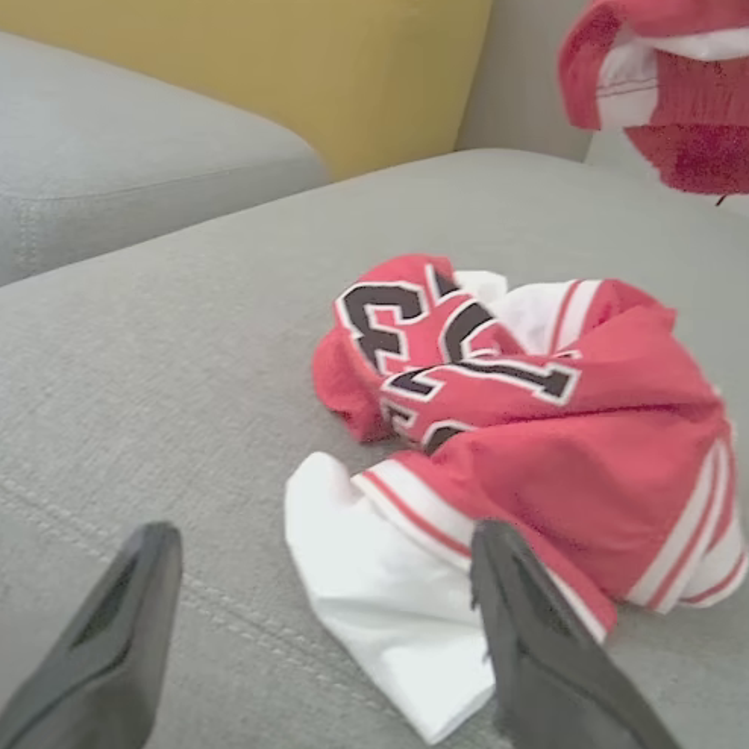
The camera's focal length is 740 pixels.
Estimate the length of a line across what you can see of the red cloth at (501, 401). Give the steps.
Physical size ~ 17.5 cm
Edges: (337, 324), (738, 513)
Apparent size = sqrt((738 - 337)**2 + (513 - 324)**2) = 443 px
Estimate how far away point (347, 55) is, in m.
0.977
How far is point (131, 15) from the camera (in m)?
1.116
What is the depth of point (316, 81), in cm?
100.8
